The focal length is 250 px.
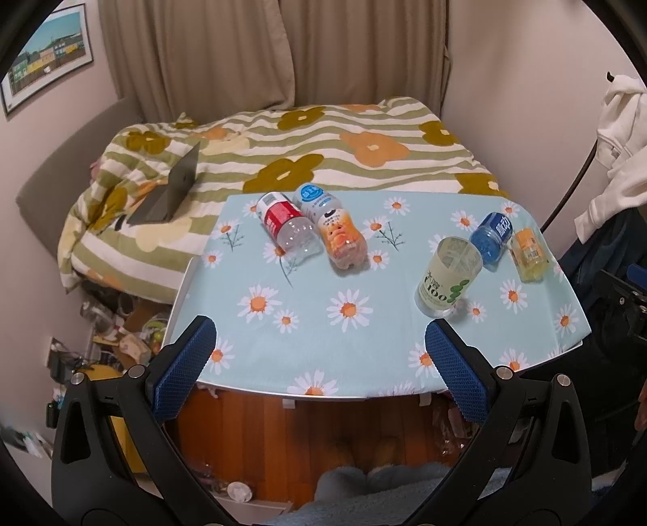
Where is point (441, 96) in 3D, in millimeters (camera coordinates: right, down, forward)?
(772, -974, 1264)

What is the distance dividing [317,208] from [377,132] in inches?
33.88

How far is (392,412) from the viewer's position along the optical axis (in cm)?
82.3

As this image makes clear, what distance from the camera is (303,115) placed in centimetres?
122.2

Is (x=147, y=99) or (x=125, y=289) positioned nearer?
(x=125, y=289)

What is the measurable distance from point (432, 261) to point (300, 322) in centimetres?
19.4

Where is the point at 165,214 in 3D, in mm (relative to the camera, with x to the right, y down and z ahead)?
(-574, -121, 782)

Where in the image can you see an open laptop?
[170, 190]

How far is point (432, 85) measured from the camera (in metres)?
1.241

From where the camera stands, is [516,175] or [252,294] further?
[516,175]

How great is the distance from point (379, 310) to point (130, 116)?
1.910 m

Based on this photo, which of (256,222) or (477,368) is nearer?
(477,368)

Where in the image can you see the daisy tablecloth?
(324, 283)

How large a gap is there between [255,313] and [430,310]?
25.7cm

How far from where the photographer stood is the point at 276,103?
1343mm

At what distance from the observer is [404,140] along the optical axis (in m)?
1.013

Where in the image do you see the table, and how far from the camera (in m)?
(310, 351), 0.308 m

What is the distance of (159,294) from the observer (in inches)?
29.78

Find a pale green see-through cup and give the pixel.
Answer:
[447, 281]

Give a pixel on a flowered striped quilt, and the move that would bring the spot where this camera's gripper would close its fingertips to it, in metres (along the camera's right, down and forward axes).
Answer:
(324, 142), offset (0.007, -0.461, 0.820)

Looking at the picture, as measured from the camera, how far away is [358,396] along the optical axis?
263mm

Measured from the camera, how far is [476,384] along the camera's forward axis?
62 mm
